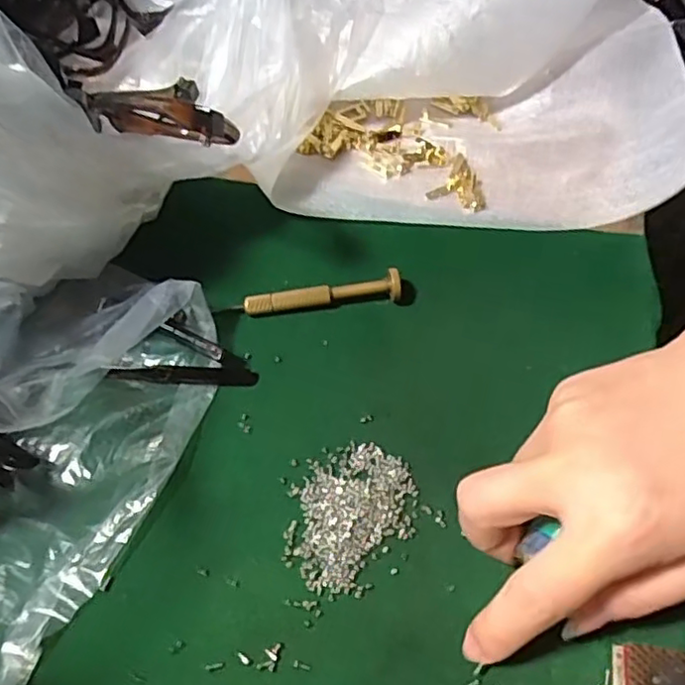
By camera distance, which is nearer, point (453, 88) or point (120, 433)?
point (120, 433)

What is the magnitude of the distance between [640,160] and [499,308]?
0.114 metres

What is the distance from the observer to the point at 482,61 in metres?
0.347

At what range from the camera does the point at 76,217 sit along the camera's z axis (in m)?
0.250

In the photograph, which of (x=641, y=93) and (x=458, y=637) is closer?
(x=458, y=637)

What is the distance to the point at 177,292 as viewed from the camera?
274 millimetres

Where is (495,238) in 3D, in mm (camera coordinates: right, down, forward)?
(80, -54, 331)

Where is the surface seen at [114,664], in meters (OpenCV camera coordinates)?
(-0.081, 0.115, 0.224)

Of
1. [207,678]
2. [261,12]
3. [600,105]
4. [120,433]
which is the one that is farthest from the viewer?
[600,105]

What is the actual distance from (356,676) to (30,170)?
22.1cm

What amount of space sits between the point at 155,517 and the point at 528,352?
181mm

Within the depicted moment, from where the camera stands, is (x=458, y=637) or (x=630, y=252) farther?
(x=630, y=252)

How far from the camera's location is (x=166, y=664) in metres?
0.224

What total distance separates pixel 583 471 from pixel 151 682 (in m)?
0.165

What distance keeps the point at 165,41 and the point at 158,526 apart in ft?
0.836

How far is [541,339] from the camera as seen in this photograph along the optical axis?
0.989 ft

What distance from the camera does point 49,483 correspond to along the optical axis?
257 millimetres

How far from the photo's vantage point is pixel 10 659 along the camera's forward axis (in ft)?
0.721

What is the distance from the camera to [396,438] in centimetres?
27.1

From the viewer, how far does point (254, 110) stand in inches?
11.81

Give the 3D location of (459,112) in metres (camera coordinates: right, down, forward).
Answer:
(0.070, -0.137, 0.380)

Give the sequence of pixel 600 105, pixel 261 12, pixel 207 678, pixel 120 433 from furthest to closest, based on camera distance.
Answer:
pixel 600 105 > pixel 261 12 > pixel 120 433 > pixel 207 678

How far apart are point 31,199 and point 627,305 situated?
269 millimetres
